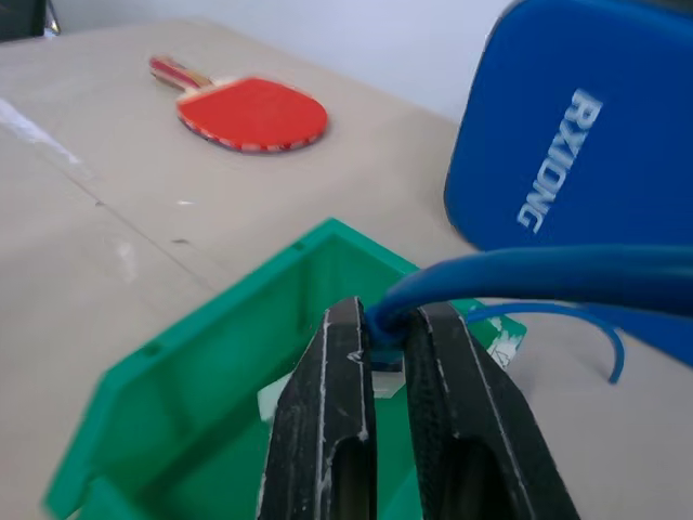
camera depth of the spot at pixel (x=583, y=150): 26.3 cm
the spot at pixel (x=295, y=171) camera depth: 41.9 cm
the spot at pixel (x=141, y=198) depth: 36.5 cm
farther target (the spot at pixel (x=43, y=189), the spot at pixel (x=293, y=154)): The spot at pixel (x=293, y=154)
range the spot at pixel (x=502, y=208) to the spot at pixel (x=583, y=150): 6.8 cm
